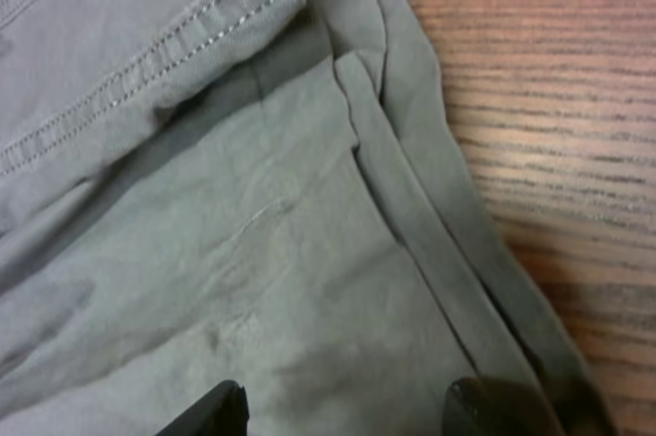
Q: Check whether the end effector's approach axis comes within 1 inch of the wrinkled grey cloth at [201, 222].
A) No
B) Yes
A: A
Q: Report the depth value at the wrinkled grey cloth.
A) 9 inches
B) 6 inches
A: B
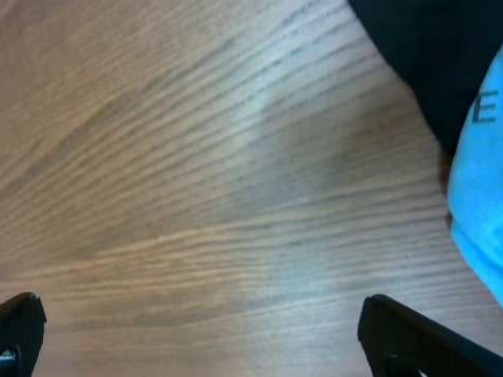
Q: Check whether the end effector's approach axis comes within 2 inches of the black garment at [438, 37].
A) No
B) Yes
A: A
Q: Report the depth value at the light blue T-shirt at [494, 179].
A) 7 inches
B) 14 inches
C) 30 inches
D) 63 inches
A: A
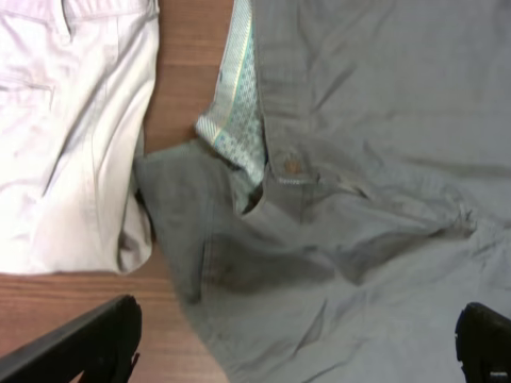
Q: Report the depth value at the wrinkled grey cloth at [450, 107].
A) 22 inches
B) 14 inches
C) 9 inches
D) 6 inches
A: B
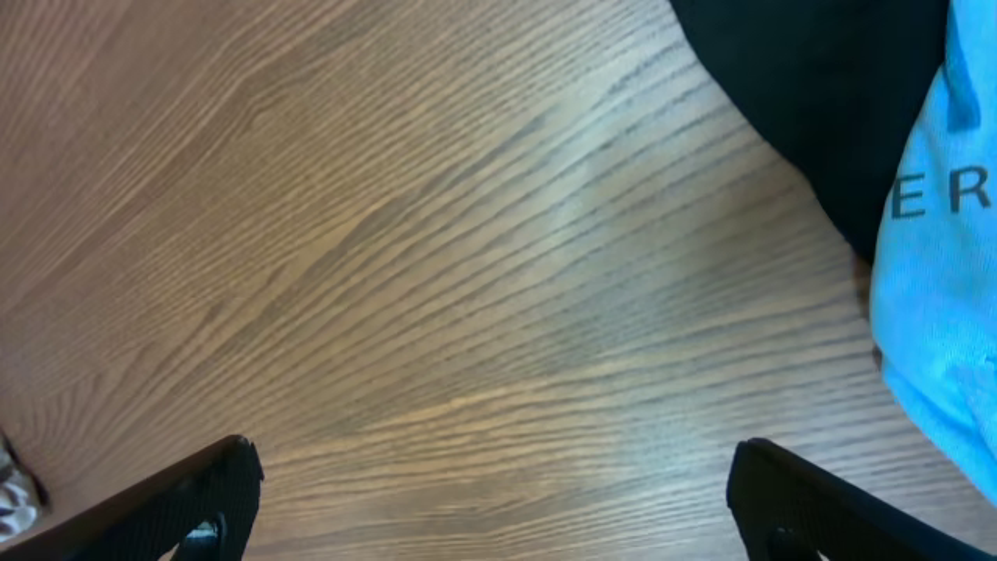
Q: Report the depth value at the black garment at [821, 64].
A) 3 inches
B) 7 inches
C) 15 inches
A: B
